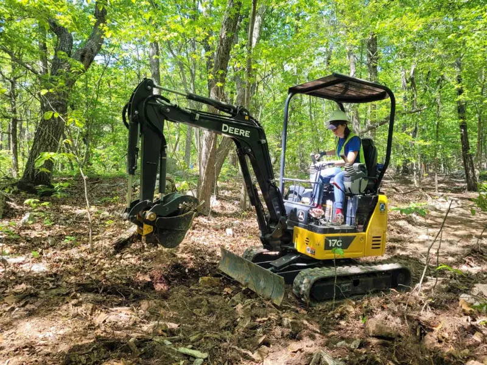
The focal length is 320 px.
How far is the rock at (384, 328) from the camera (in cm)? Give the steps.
Edge pixels: (364, 325), (400, 334)
Real size ≈ 39.0 cm
Size in the image = √((400 − 364)² + (334 − 325)²) = 37 px
Distance = focal length × real size / size in the image = 320 × 39.0 / 37 = 337.3 cm
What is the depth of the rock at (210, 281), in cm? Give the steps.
Edge pixels: (198, 280), (220, 282)
Real size ≈ 32.1 cm
Size in the image = √((220 − 198)² + (282 − 280)²) = 22 px
Distance = focal length × real size / size in the image = 320 × 32.1 / 22 = 466.9 cm
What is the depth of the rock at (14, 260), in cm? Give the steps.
Edge pixels: (1, 259), (25, 258)
Real size ≈ 35.0 cm
Size in the image = √((25 − 1)² + (259 − 258)²) = 24 px
Distance = focal length × real size / size in the image = 320 × 35.0 / 24 = 466.7 cm
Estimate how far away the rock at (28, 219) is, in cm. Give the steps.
Edge pixels: (20, 220), (34, 220)
Real size ≈ 28.3 cm
Size in the image = 34 − 20 = 14 px
Distance = focal length × real size / size in the image = 320 × 28.3 / 14 = 646.9 cm
